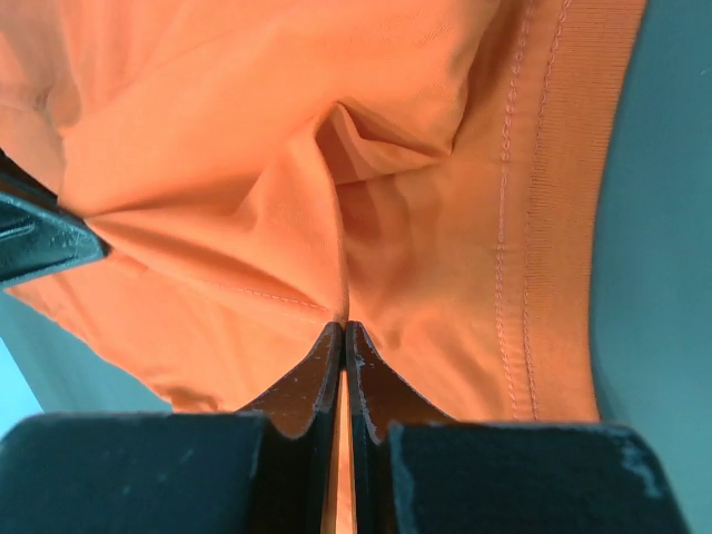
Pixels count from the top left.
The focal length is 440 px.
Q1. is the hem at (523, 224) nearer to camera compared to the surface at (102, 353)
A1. Yes.

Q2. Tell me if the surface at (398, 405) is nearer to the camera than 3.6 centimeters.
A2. No.

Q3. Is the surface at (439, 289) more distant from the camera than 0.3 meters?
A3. No.

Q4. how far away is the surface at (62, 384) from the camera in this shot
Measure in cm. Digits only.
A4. 57.7

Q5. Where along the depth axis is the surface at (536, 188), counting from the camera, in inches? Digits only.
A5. 5.1

